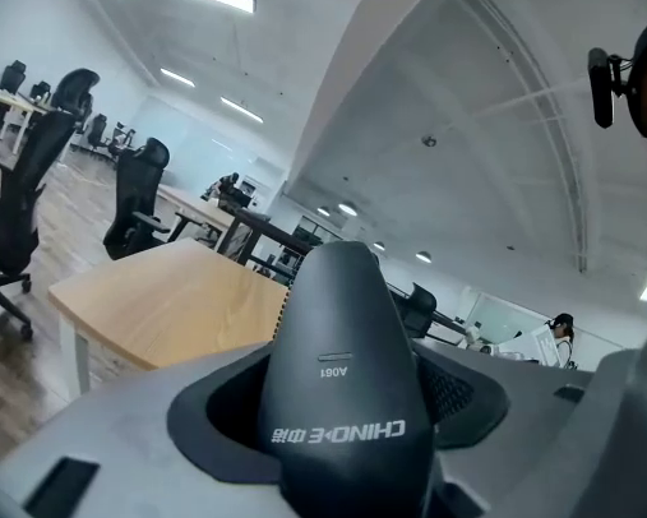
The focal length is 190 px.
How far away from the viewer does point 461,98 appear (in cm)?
153.7

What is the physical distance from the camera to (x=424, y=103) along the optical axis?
1917mm

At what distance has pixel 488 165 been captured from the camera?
2.09m

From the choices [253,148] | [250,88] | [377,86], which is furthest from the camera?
[253,148]

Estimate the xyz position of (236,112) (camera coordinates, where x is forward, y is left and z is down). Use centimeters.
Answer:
(429.8, 247.6, -398.2)

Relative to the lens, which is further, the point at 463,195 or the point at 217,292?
the point at 463,195

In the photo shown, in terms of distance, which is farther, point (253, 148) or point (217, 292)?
point (253, 148)

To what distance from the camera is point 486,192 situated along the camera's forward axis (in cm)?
251.4

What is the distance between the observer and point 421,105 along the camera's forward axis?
1963 mm

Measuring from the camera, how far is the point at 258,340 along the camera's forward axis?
1.635 feet

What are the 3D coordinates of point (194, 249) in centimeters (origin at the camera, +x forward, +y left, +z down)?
(80.2, 59.0, -3.8)

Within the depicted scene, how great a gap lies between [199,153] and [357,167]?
4.07 m

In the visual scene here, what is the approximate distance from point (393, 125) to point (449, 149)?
975mm

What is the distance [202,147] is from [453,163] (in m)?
5.72

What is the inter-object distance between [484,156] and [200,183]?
5943 millimetres

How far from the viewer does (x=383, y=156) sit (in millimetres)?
3343

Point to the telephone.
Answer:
(340, 407)

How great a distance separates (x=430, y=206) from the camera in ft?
12.58
